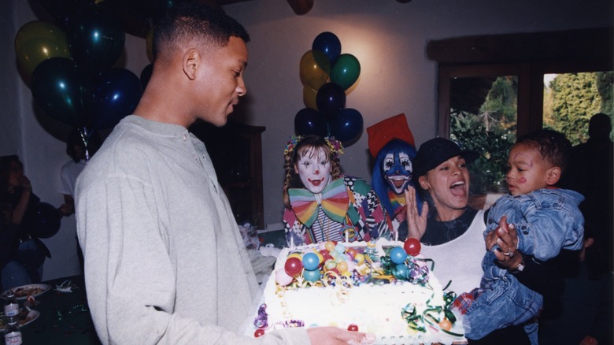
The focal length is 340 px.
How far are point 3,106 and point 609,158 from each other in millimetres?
6274

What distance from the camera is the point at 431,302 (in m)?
1.35

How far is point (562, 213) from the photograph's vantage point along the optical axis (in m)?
1.66

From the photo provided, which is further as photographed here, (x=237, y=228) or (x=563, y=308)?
(x=563, y=308)

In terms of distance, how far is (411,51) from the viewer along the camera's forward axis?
4832mm

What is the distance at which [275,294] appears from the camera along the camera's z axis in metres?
1.42

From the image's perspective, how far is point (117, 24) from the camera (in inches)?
118

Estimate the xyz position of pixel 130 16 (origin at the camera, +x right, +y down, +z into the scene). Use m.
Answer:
(-2.56, -2.25, 4.98)

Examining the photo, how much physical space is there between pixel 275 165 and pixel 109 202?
4.66 metres

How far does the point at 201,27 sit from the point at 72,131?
4086mm

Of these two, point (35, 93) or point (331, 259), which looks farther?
point (35, 93)

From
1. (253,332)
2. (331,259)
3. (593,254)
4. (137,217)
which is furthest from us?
(593,254)

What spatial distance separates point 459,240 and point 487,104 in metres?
3.08

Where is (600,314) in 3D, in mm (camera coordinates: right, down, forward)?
(2676, 1297, 3137)

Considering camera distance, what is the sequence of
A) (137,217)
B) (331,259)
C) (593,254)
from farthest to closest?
(593,254) > (331,259) > (137,217)

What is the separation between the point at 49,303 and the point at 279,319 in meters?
1.99

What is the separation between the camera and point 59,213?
165 inches

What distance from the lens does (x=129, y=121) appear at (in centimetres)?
110

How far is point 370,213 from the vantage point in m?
3.10

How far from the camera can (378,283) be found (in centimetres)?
143

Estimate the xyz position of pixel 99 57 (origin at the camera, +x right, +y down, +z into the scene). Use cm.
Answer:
(-178, -98, 294)

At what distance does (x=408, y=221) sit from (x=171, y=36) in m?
1.78

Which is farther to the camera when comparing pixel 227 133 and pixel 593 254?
pixel 227 133
